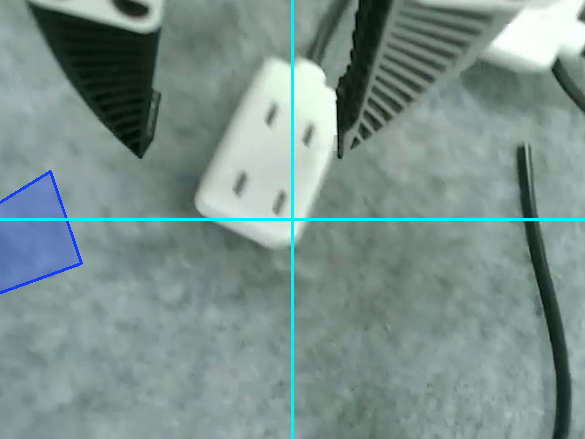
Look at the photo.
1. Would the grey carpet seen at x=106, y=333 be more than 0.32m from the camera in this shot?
no
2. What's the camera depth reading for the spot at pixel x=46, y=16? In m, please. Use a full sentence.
The distance from the camera to the spot at pixel x=46, y=16 is 0.078m.
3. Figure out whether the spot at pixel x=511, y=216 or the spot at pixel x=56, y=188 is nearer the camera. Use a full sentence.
In the comparison between the spot at pixel x=56, y=188 and the spot at pixel x=511, y=216, the closer to the camera is the spot at pixel x=56, y=188.
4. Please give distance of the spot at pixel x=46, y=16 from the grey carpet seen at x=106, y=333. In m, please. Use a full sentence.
Measured point to point, the spot at pixel x=46, y=16 and the grey carpet seen at x=106, y=333 are 0.088m apart.
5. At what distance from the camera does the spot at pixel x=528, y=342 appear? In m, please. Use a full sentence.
The range from the camera to the spot at pixel x=528, y=342 is 0.166m.
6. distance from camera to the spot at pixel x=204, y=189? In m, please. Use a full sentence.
Looking through the camera, the spot at pixel x=204, y=189 is about 0.129m away.
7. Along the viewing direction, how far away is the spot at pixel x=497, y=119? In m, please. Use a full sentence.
The z-distance from the camera to the spot at pixel x=497, y=119 is 0.169m.
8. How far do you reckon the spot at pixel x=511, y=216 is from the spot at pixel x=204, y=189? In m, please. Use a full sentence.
Measured in 3D, the distance from the spot at pixel x=511, y=216 to the spot at pixel x=204, y=189 is 0.113m.
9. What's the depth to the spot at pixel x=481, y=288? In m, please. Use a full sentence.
From the viewpoint of this photo, the spot at pixel x=481, y=288 is 0.163m away.
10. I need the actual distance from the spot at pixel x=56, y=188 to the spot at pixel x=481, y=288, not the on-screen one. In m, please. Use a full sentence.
The straight-line distance between the spot at pixel x=56, y=188 and the spot at pixel x=481, y=288 is 0.145m.
